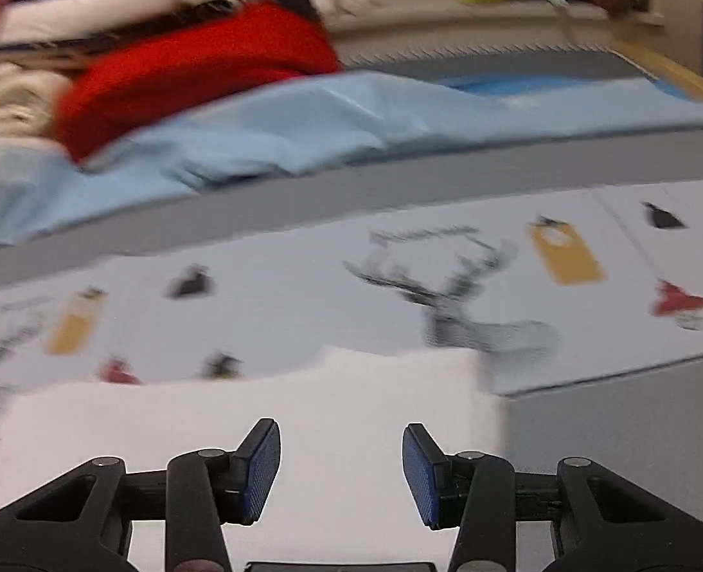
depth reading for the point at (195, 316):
53 centimeters
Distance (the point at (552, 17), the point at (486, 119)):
71 centimeters
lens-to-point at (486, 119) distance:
76 centimeters
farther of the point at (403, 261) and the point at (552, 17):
the point at (552, 17)
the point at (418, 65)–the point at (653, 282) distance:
92 centimeters
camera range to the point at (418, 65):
116 centimeters
